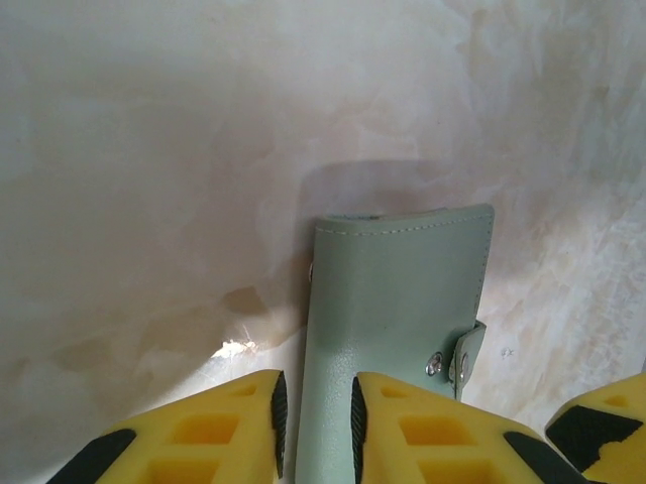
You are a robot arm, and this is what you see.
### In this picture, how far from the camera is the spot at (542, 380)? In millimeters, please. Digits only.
271

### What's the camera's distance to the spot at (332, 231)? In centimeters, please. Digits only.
10

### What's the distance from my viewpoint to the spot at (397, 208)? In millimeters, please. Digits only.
130

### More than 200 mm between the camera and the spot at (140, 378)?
No.

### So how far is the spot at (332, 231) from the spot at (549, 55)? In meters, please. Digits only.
0.14

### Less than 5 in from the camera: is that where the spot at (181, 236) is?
Yes.

